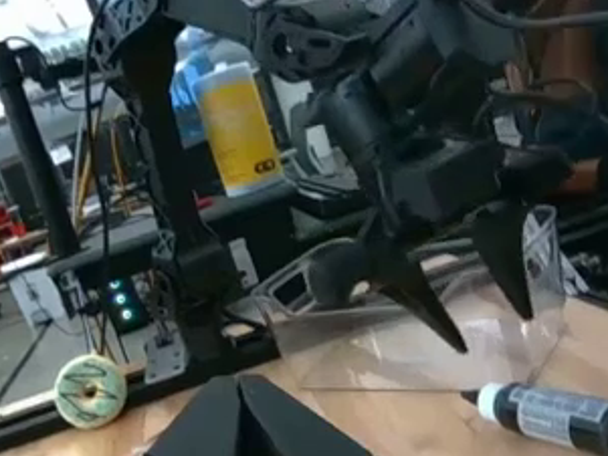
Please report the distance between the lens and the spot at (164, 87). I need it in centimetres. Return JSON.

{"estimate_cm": 67.1}

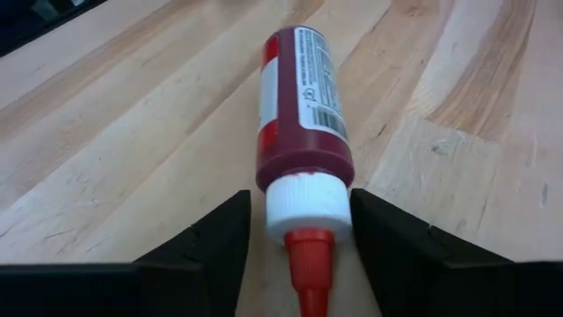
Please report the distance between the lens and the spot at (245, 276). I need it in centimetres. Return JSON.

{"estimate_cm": 10.1}

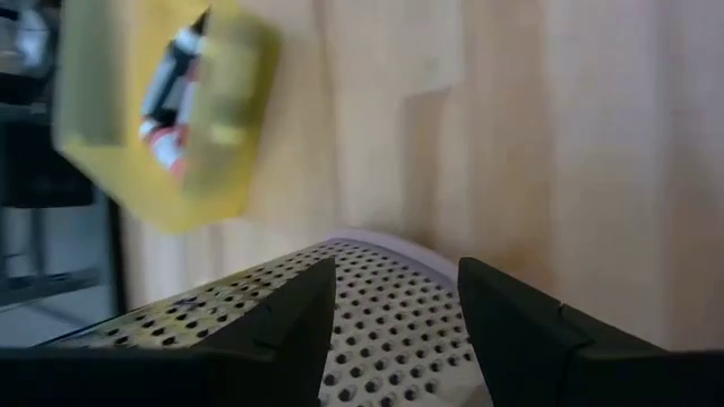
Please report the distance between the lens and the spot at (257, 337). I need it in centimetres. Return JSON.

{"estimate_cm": 6.1}

